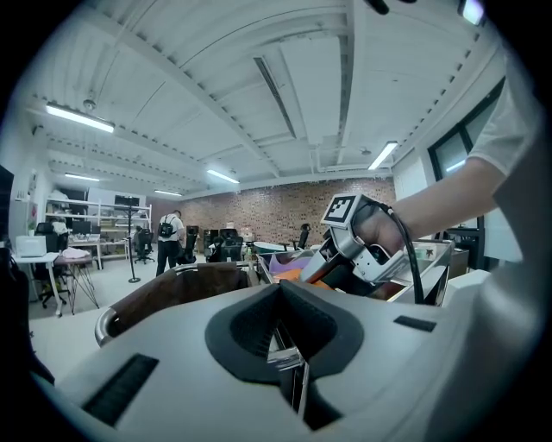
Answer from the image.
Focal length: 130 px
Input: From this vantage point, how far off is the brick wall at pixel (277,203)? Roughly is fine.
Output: 158 inches
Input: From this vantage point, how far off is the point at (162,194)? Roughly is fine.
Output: 160 inches
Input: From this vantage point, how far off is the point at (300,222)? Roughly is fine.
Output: 149 inches
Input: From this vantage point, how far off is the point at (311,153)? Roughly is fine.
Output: 107 inches
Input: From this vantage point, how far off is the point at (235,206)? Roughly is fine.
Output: 174 inches
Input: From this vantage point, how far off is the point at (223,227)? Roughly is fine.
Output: 177 inches
